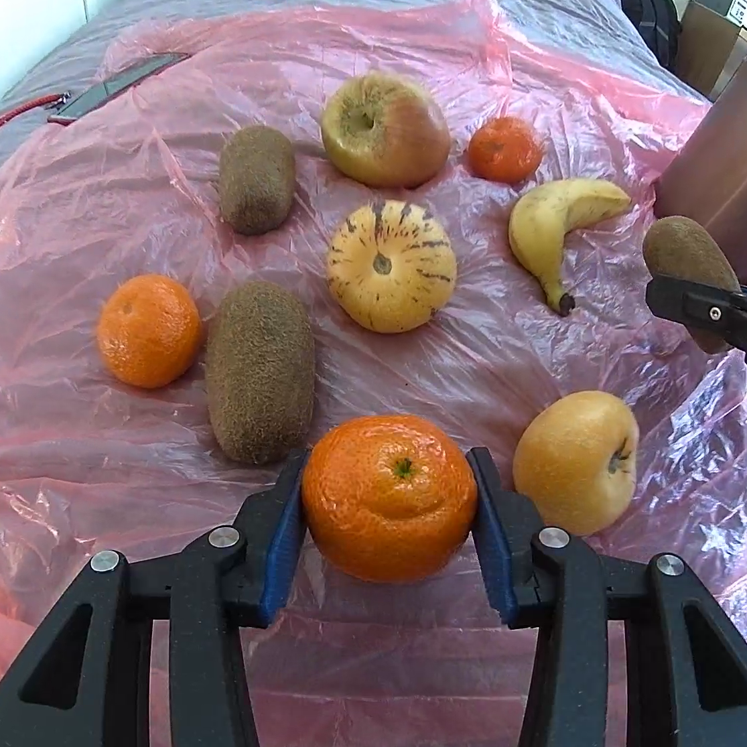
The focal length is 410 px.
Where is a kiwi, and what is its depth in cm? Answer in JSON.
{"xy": [262, 352], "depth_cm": 13.8}
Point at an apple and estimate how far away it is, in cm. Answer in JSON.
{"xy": [384, 132], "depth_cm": 19.3}
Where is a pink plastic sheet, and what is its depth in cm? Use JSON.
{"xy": [727, 455], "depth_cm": 14.6}
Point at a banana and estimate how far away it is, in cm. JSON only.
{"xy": [559, 208], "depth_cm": 19.5}
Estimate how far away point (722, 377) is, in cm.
16.7
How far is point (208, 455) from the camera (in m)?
0.134
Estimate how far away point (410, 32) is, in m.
0.317
